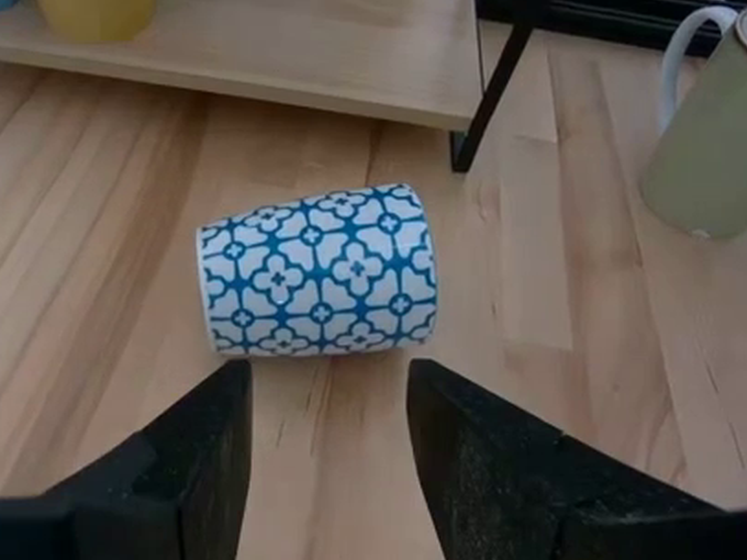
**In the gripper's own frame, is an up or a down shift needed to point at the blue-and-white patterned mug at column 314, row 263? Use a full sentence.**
For pointing at the blue-and-white patterned mug at column 314, row 263, the required vertical shift in the gripper's own frame is down.

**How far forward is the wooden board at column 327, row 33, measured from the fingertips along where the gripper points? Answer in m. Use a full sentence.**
Looking down the gripper's axis, the fingertips are behind the wooden board at column 327, row 33 by 0.378m.

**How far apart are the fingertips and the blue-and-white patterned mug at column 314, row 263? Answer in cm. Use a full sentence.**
Measured from the fingertips, the blue-and-white patterned mug at column 314, row 263 is 15.9cm away.

